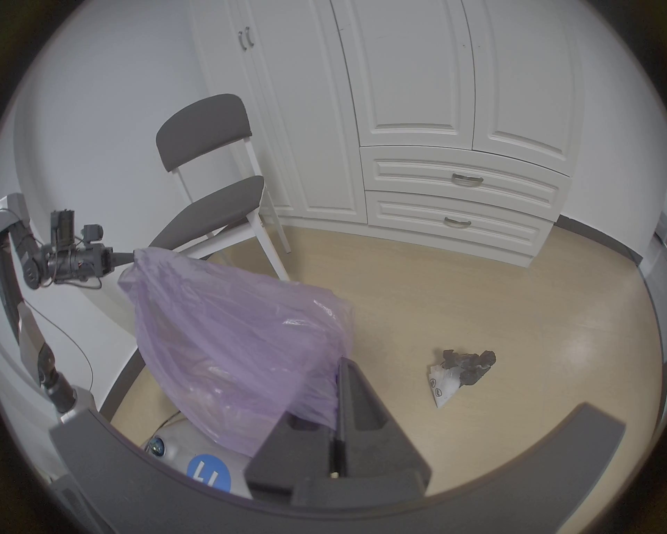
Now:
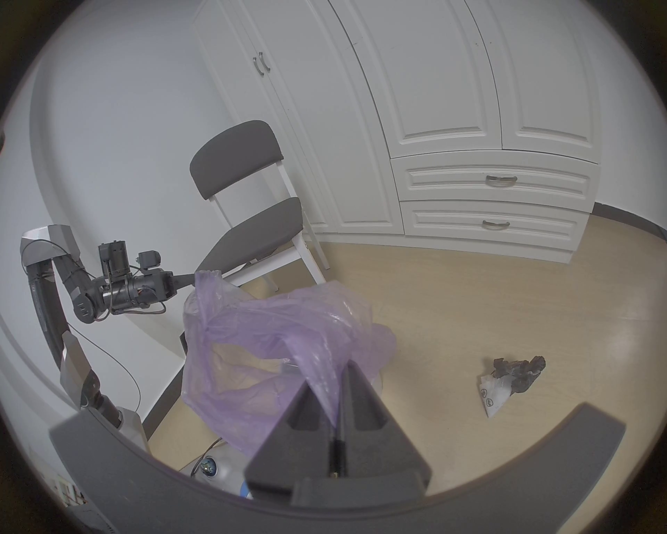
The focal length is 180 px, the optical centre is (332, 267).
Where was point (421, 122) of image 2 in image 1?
[394, 114]
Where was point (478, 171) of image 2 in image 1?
[445, 169]
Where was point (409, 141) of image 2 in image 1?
[380, 131]
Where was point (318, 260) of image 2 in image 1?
[277, 242]
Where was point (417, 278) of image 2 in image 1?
[376, 268]
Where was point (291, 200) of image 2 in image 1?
[254, 178]
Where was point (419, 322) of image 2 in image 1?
[373, 310]
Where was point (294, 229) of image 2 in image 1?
[251, 205]
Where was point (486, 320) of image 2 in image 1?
[440, 313]
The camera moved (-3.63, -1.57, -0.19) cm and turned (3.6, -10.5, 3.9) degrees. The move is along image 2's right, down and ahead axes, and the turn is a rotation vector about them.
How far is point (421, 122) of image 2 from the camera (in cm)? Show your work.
Same point in image 1: (394, 114)
Lens distortion: too large to triangulate
Estimated depth ≈ 46.2 cm
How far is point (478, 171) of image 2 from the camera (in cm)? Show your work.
Same point in image 1: (445, 169)
Lens distortion: too large to triangulate
Estimated depth ≈ 46.3 cm
